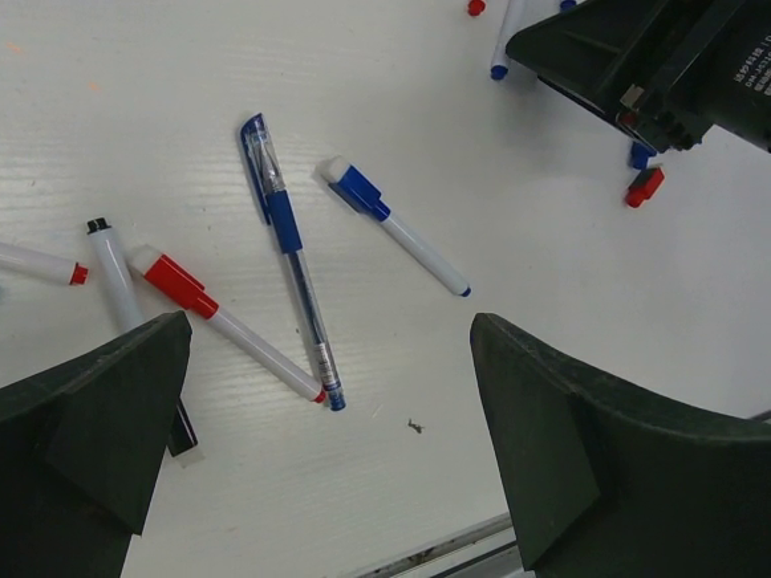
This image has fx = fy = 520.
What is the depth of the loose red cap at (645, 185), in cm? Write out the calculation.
Actual size ≈ 3.7 cm
Edge pixels: (628, 206), (660, 167)
Size in pixels = √((660 − 628)² + (206 − 167)²) = 50 px
Distance from the camera = focal length × actual size ÷ size in pixels = 520 × 3.7 ÷ 50 = 38.5 cm
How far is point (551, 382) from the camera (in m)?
0.094
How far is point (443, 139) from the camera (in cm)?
29.5
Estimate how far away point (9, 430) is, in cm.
7.3
